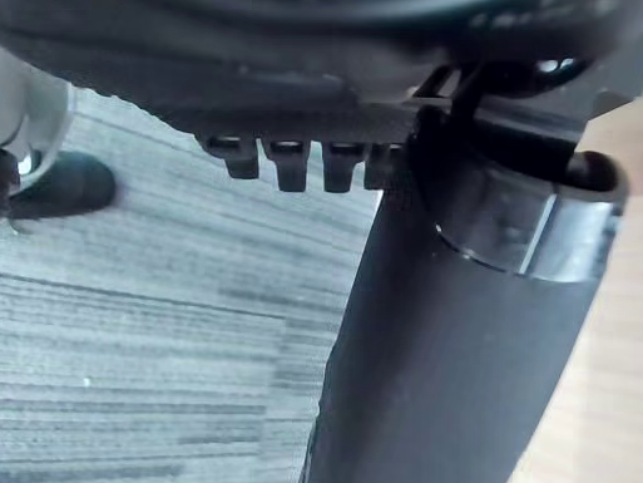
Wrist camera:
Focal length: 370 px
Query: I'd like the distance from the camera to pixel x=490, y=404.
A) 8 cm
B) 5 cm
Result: B)
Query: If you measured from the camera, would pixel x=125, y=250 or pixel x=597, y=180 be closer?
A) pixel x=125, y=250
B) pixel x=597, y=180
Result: B)
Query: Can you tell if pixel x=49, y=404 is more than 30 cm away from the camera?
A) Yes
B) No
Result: A)
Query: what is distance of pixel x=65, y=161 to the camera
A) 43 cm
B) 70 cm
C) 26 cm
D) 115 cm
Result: A)
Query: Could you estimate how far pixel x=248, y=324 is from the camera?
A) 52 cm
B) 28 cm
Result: A)
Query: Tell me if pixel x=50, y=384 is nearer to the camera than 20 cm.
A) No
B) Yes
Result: A)
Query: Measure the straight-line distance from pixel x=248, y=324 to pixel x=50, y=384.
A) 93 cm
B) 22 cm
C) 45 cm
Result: B)
